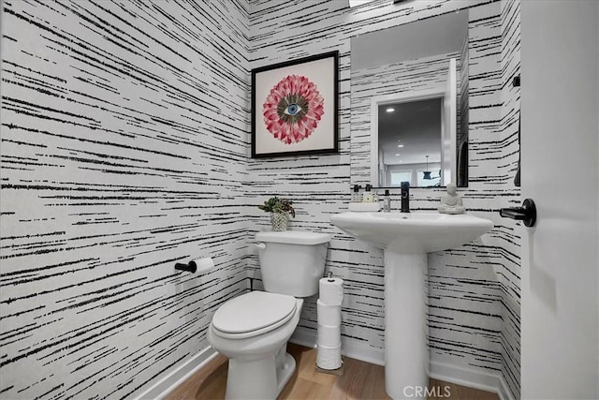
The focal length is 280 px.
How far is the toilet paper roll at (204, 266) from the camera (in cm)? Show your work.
Edges: (195, 265), (214, 265)
Physical size ≈ 10.1 cm
Apparent size = 214 - 195 = 19 px
Distance from the camera = focal length × physical size / apparent size = 280 × 10.1 / 19 = 148.8 cm
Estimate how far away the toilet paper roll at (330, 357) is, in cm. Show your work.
Edges: (315, 361), (342, 361)
Physical size ≈ 14.8 cm
Apparent size = 342 - 315 = 27 px
Distance from the camera = focal length × physical size / apparent size = 280 × 14.8 / 27 = 153.5 cm
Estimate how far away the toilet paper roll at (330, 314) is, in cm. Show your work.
Edges: (321, 300), (321, 325)
Physical size ≈ 13.9 cm
Apparent size = 325 - 300 = 25 px
Distance from the camera = focal length × physical size / apparent size = 280 × 13.9 / 25 = 155.7 cm
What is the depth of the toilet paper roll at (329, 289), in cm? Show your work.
Edges: (332, 277), (332, 305)
Physical size ≈ 15.3 cm
Apparent size = 305 - 277 = 28 px
Distance from the camera = focal length × physical size / apparent size = 280 × 15.3 / 28 = 153.0 cm
